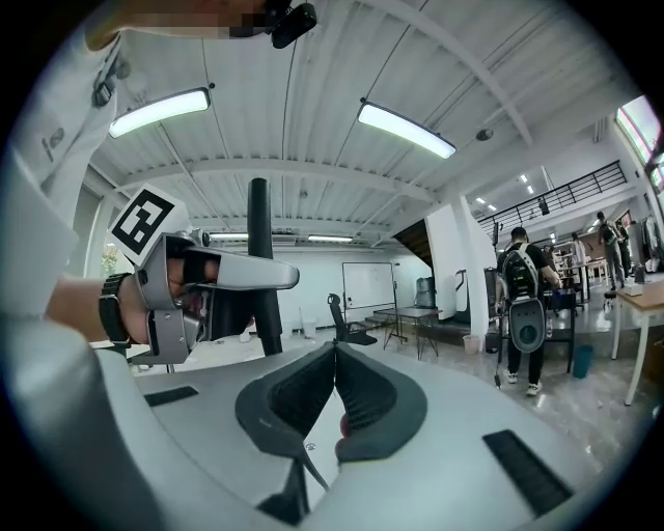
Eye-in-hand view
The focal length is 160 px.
Between pixel <228, 259> and pixel <370, 224>, the one that comes first in depth is pixel <228, 259>.
Between pixel <389, 322> and pixel <355, 164>, the lens is nearest to pixel <355, 164>.
The depth of pixel <446, 355> is 1.99 m.
From the viewpoint of this photo, pixel <476, 333> is 1.90 m away.
The distance between the lens and pixel <286, 183> is 2.27 m.
